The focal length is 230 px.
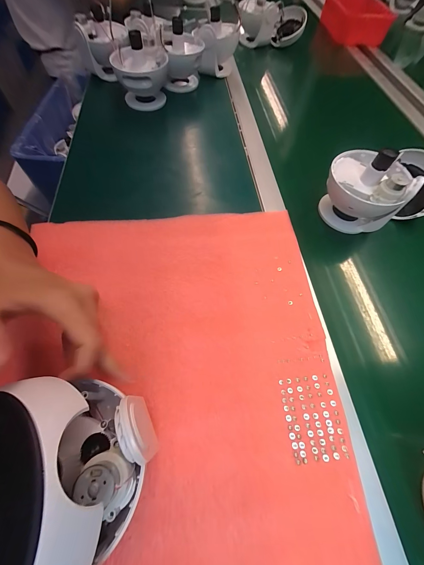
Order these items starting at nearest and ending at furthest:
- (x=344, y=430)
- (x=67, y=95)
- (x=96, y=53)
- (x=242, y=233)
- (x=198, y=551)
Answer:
(x=198, y=551)
(x=344, y=430)
(x=242, y=233)
(x=96, y=53)
(x=67, y=95)

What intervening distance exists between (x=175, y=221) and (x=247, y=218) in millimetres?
116

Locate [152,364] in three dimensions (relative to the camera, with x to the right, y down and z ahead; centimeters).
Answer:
(-6.8, 9.5, 26.5)

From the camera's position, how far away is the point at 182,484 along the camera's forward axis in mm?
213

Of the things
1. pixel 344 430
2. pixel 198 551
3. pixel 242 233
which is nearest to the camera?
pixel 198 551

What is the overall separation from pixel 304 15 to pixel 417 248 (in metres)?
0.742

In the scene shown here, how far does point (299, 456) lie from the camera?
0.229 meters

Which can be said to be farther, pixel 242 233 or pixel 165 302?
pixel 242 233

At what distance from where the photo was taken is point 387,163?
1.035 feet

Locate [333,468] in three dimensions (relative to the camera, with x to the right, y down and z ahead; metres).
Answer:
(0.120, 0.183, 0.225)

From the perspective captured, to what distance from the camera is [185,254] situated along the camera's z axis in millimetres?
340

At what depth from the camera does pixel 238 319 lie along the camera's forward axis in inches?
11.68

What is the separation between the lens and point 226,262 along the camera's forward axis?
0.335 metres

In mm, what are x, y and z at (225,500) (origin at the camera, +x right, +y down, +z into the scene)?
(12, 200, 210)

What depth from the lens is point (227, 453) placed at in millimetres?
226

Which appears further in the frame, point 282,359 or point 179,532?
point 282,359

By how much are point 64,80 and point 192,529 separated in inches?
54.74

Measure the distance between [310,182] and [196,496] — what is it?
4.740 ft

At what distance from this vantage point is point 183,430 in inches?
9.15

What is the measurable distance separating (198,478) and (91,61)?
846 mm

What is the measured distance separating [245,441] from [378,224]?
368 mm

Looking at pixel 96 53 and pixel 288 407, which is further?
pixel 96 53

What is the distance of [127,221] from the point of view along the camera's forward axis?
0.356 metres
